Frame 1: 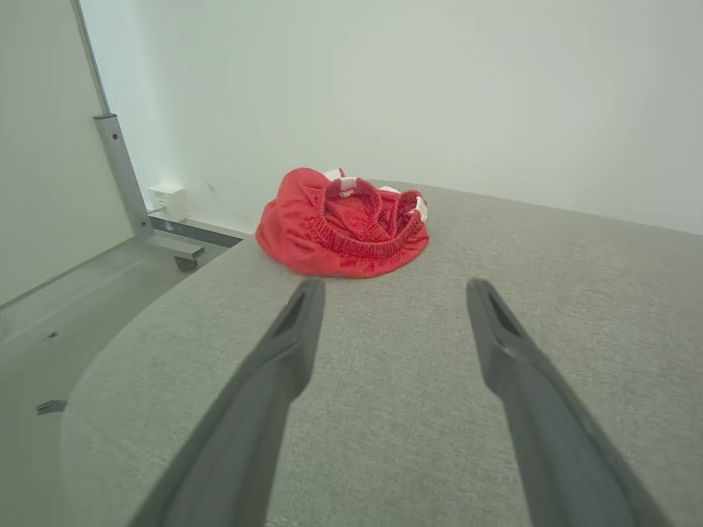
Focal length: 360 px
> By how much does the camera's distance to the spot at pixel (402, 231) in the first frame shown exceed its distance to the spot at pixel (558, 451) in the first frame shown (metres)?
0.304 metres.
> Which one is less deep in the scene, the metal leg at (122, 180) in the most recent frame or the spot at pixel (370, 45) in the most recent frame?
The spot at pixel (370, 45) in the most recent frame.
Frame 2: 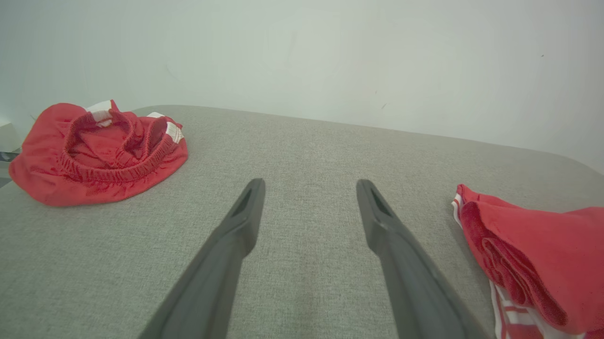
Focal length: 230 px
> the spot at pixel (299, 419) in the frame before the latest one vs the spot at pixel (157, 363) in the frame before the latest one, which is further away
The spot at pixel (157, 363) in the frame before the latest one.
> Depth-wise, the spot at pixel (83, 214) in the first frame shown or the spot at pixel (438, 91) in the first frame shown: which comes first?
The spot at pixel (438, 91) in the first frame shown.
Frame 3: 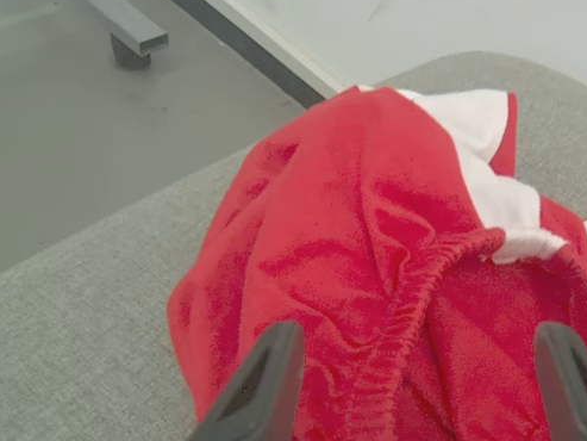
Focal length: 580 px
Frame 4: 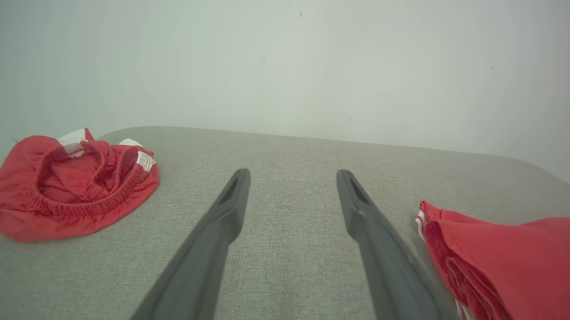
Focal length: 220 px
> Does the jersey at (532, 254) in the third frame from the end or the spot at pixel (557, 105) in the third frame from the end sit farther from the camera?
The spot at pixel (557, 105) in the third frame from the end.
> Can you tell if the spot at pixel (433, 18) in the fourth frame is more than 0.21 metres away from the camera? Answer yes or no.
Yes.
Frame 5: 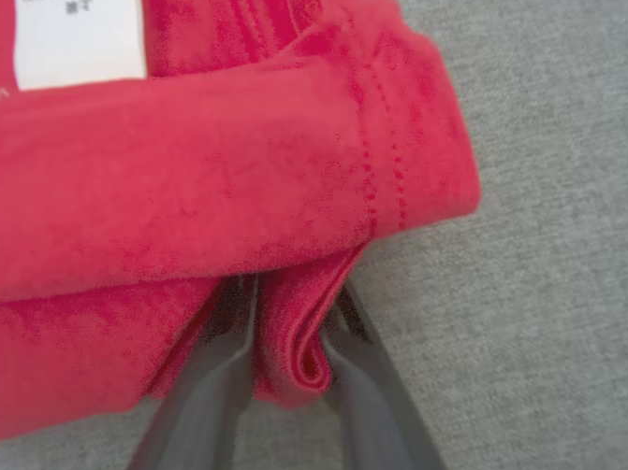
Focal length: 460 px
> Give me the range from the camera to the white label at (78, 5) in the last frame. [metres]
0.096 metres.
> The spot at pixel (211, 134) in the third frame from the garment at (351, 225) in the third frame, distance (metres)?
0.611 metres.
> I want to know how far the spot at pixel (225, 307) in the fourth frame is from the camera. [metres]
0.172 metres.
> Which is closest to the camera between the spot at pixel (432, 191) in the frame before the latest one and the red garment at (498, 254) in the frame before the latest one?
The red garment at (498, 254) in the frame before the latest one.
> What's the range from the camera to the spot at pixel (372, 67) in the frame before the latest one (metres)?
0.571 metres.
